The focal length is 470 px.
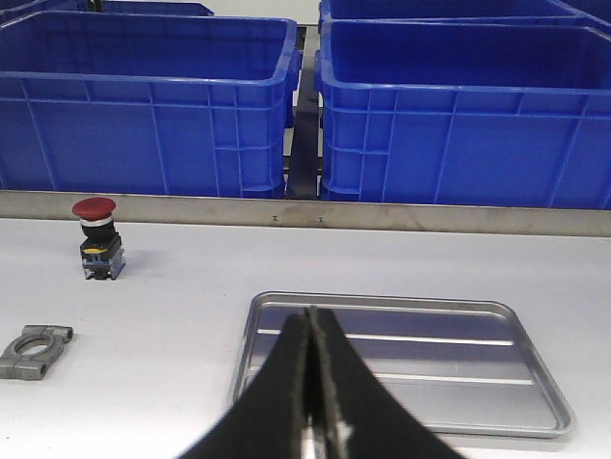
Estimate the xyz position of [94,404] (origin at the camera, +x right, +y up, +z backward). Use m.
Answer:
(-0.149, -0.123, -0.339)

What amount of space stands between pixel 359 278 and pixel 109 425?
0.875 feet

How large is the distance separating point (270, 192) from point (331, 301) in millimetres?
194

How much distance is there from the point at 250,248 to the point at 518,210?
1.073 ft

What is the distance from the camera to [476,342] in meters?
0.405

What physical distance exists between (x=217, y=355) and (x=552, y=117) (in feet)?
1.392

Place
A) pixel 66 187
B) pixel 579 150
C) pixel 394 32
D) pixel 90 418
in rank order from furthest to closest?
1. pixel 394 32
2. pixel 66 187
3. pixel 579 150
4. pixel 90 418

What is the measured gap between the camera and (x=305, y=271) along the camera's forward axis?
503 millimetres

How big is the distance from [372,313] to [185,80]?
1.024 ft

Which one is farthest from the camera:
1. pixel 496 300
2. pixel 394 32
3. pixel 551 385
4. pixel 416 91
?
pixel 394 32

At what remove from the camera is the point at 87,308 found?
43.9cm

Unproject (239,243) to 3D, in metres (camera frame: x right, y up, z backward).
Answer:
(-0.077, -0.016, -0.555)

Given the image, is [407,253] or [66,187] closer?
[407,253]

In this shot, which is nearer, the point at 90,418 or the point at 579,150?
the point at 90,418

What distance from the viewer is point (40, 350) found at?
1.256ft

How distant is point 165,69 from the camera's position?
807 millimetres

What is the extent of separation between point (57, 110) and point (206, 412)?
38.8 cm

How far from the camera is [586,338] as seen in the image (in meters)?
0.417

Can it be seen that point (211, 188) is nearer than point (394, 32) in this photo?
Yes

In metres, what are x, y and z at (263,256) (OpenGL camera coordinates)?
(-0.047, -0.031, -0.530)

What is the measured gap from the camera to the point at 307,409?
0.289ft

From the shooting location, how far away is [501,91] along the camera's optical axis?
0.502 m

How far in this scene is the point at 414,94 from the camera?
508 millimetres
